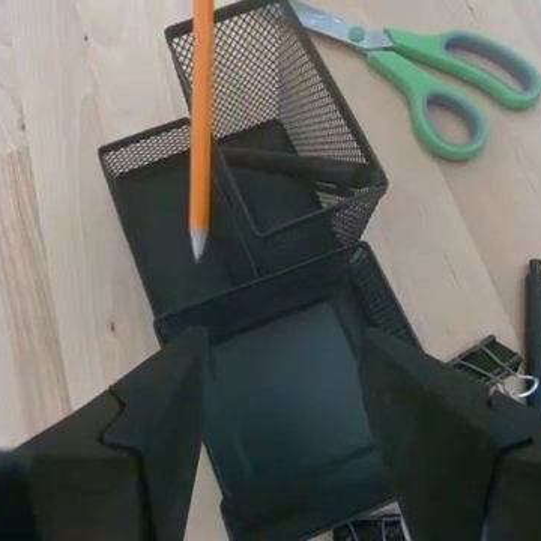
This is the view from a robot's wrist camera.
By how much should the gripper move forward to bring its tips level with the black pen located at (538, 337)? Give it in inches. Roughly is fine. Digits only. 5
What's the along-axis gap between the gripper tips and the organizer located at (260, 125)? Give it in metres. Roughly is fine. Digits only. 0.20
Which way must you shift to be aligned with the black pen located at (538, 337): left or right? right
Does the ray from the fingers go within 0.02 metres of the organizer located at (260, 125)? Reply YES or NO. NO.
